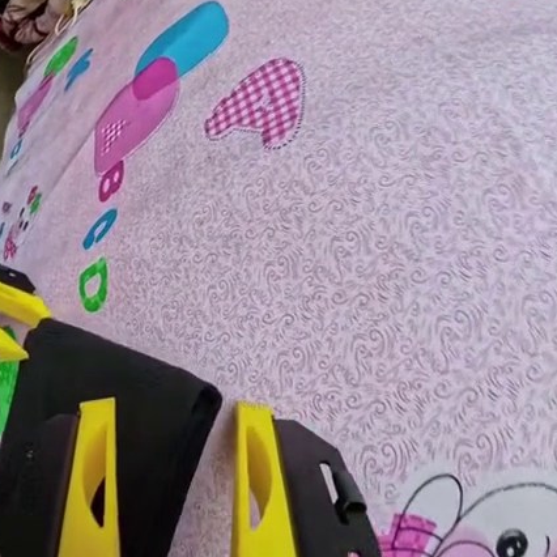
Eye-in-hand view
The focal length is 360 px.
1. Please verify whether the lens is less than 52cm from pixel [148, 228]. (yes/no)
Yes.
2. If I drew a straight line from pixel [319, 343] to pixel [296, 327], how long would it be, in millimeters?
16mm.
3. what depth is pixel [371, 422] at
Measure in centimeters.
15.4cm.
